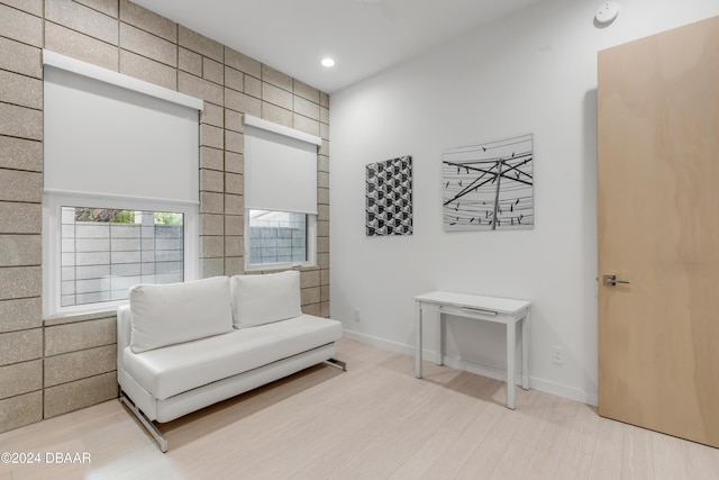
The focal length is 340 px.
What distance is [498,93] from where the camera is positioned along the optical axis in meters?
2.86

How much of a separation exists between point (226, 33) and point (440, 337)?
3.34 meters

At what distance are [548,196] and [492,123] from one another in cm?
78

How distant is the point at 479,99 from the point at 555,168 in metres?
0.90

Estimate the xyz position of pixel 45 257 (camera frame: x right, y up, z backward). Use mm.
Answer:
(-2097, -120, -2279)

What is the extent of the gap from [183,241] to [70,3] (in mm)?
1809

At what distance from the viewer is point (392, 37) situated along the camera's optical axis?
3.07 metres

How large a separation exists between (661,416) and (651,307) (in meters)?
0.65

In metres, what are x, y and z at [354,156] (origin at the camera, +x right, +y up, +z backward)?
(-0.06, 0.96, -3.94)

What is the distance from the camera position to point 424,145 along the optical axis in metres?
3.34

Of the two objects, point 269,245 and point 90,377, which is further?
point 269,245

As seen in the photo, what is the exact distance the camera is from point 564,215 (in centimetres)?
254

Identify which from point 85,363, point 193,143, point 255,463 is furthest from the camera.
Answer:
point 193,143

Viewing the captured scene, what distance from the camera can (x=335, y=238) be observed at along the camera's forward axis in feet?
13.7

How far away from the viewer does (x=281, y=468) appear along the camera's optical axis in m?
1.79

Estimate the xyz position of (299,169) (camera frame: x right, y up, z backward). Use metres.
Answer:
(-0.68, 0.81, -3.88)

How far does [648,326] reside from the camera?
209cm

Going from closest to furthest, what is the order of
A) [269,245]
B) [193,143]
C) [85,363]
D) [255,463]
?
1. [255,463]
2. [85,363]
3. [193,143]
4. [269,245]

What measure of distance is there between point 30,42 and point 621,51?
3749 mm

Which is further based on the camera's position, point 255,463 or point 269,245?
point 269,245

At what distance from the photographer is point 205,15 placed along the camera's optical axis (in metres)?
2.75

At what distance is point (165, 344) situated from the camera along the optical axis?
94.7 inches

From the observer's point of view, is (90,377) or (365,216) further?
(365,216)
